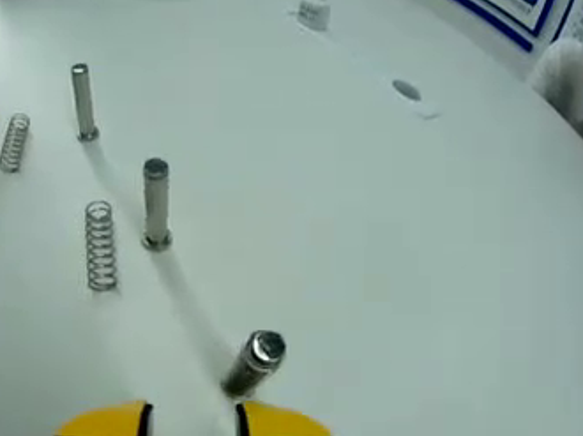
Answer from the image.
Prompt: How much further from the lens than the long loose spring @ <98, 244> is the surface at <115, 135> in centimetres?
Response: 5.8 cm

Prompt: How much further from the lens than the surface at <184, 410> is the short spring @ <15, 140> in centimetres?
Response: 6.2 cm

Prompt: How much further from the lens than the surface at <117, 173> is the surface at <96, 22> in centimetres?
Response: 14.2 cm

Prompt: How much further from the lens than the surface at <184, 172> is the surface at <99, 39> in centimetres?
Response: 9.6 cm

Prompt: is the surface at <175, 320> further away than 10 cm from cam
(Y/N)
Response: Y

Prompt: The long loose spring @ <98, 244> is how far from the short spring @ <15, 140> in centimetres?
Response: 11.8 cm

